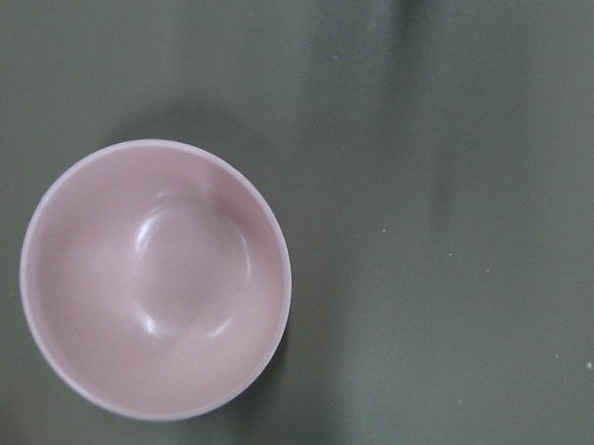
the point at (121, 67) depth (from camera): 26.5 centimeters
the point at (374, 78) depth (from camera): 25.2 centimeters
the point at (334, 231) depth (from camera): 25.9 centimeters
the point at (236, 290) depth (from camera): 26.1 centimeters
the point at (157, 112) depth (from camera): 26.5 centimeters
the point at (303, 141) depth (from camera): 25.8 centimeters
